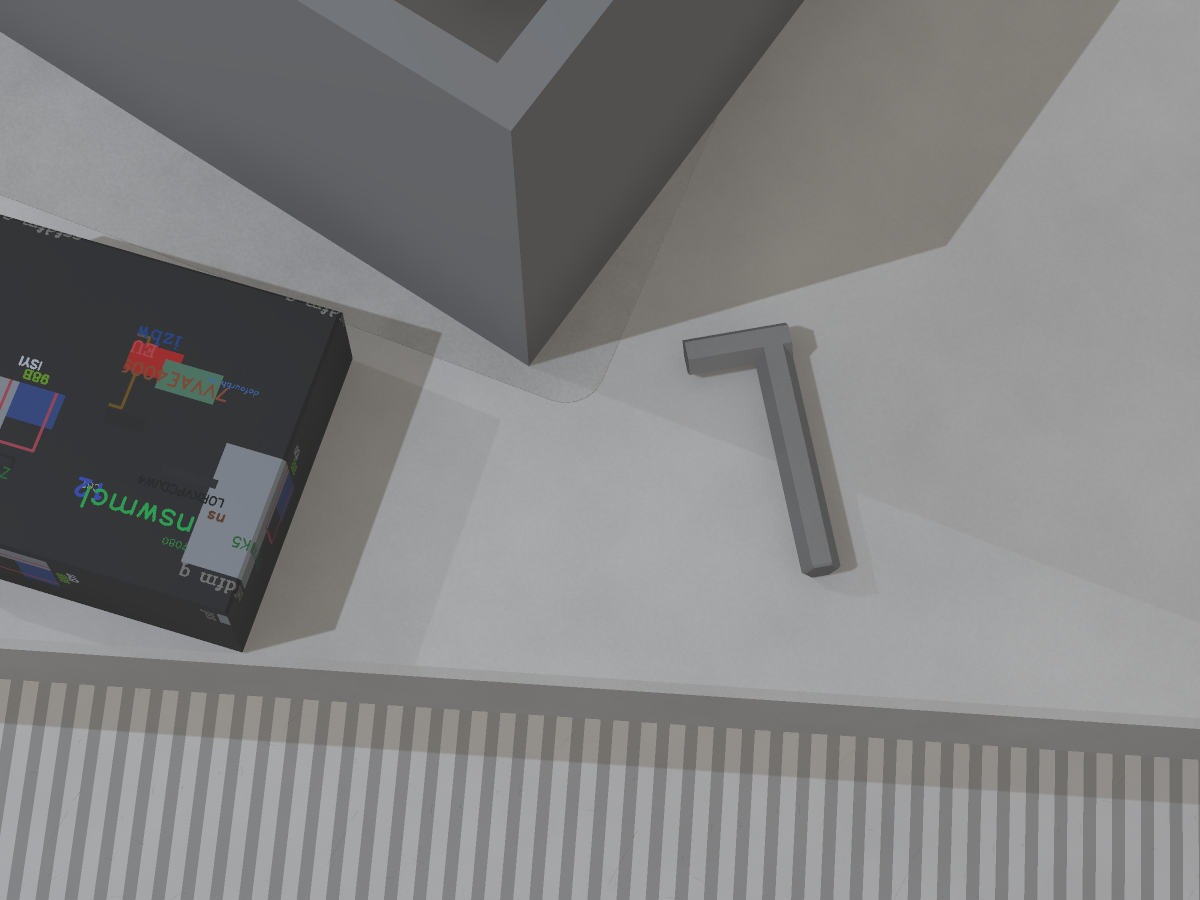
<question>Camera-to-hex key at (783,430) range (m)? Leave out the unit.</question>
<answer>0.655</answer>
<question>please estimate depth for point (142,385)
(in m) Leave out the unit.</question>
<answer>0.638</answer>
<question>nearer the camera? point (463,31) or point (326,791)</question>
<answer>point (463,31)</answer>
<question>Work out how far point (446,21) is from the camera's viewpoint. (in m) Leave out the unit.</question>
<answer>0.701</answer>
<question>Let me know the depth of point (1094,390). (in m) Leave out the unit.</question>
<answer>0.667</answer>
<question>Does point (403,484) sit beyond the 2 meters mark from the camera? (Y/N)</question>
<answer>N</answer>
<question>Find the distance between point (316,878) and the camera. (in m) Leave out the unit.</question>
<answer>1.582</answer>
